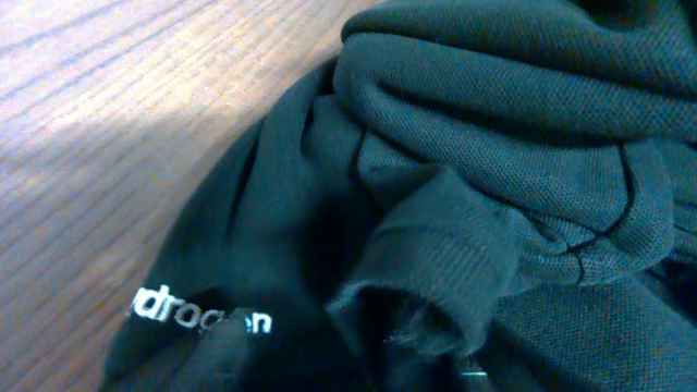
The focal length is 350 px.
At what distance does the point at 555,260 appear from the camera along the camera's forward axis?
0.09 meters

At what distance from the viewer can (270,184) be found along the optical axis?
0.360ft

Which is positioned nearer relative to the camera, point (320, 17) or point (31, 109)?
point (31, 109)

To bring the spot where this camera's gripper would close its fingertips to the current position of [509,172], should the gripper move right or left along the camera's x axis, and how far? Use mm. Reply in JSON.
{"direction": "right", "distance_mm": 42}

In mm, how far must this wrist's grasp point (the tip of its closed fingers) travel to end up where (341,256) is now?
18

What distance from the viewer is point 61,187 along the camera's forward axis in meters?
0.13

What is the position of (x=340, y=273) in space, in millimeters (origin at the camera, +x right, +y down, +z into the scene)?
(-3, 22, 101)

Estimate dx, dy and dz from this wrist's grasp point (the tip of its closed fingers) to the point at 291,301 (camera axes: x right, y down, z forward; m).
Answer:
(-0.016, -0.005, 0.003)

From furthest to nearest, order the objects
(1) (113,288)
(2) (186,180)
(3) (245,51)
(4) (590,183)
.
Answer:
(3) (245,51) > (2) (186,180) > (1) (113,288) > (4) (590,183)

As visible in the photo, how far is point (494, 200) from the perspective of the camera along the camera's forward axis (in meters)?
0.09

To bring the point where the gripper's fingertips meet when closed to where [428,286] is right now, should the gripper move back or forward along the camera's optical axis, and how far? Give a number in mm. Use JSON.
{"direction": "back", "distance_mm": 30}

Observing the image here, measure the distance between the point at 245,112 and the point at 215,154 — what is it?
24mm

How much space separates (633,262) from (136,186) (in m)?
0.16

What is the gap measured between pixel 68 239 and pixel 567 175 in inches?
6.15

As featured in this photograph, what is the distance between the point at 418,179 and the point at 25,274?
127 mm

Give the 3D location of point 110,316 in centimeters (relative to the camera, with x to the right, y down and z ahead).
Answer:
(-7.5, 3.7, 11.0)

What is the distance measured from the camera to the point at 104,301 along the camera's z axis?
0.365ft

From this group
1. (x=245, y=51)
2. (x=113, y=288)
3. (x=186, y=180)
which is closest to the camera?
(x=113, y=288)

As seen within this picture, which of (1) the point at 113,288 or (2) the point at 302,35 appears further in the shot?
(2) the point at 302,35

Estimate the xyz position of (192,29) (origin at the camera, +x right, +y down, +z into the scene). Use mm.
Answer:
(-79, -83, 174)

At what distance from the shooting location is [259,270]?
0.10m

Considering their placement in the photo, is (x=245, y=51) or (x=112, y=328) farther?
(x=245, y=51)

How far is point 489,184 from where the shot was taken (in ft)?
0.30

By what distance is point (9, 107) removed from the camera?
5.56 inches

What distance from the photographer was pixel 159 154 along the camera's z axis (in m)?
0.14

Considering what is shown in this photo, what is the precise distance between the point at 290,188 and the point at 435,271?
5.7cm

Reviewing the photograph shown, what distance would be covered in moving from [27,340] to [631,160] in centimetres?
17.7
